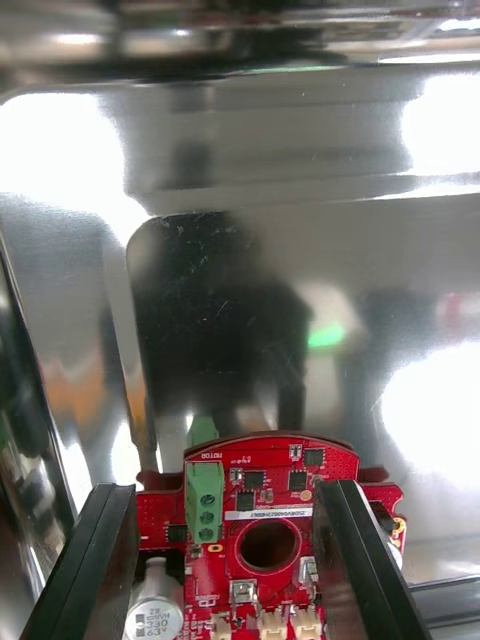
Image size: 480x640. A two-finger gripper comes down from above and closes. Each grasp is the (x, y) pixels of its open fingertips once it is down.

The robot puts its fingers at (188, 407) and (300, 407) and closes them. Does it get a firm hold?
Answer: No

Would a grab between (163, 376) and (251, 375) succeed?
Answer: No

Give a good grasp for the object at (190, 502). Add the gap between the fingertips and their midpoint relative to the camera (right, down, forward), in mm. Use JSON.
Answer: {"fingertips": [[148, 498], [258, 491]], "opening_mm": 32, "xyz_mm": [-8, 53, 112]}

